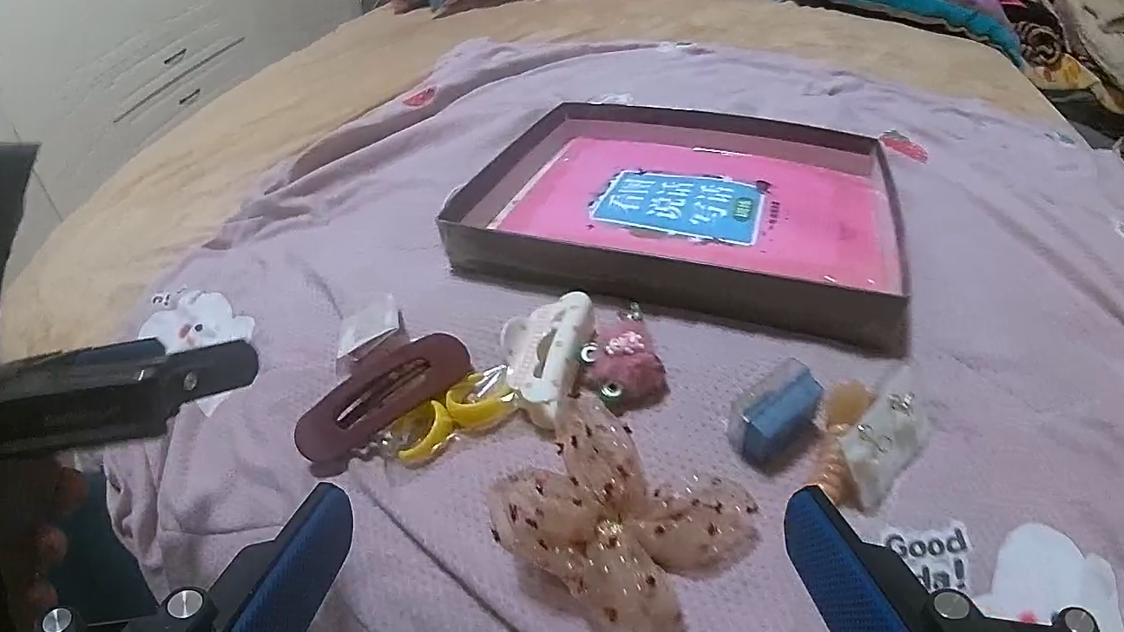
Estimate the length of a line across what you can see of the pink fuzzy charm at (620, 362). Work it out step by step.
Physical size ≈ 3.9 cm
Opposite edges: (585, 378), (654, 347)
Apparent size = √((654 - 585)² + (378 - 347)²) = 76 px
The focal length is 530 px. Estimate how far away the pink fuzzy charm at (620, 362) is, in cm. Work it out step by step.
Depth = focal length × physical size / apparent size = 530 × 3.9 / 76 = 27.2 cm
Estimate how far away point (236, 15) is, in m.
1.753
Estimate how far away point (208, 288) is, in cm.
39.8
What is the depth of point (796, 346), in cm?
28.3
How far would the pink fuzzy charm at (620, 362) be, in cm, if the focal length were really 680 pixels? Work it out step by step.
Depth = focal length × physical size / apparent size = 680 × 3.9 / 76 = 34.9 cm
